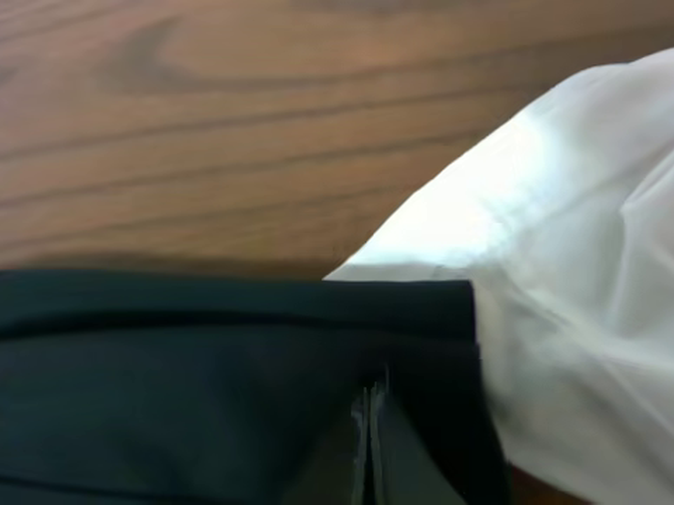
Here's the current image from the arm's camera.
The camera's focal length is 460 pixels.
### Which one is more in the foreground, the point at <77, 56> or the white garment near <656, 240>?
The white garment near <656, 240>

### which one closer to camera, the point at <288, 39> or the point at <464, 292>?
The point at <464, 292>

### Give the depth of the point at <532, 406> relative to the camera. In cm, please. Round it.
9 cm

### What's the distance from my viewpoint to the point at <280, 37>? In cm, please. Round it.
16 cm

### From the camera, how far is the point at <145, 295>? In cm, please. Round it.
13 cm

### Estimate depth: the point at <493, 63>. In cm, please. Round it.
13 cm

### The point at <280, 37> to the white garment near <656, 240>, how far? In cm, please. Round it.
13 cm

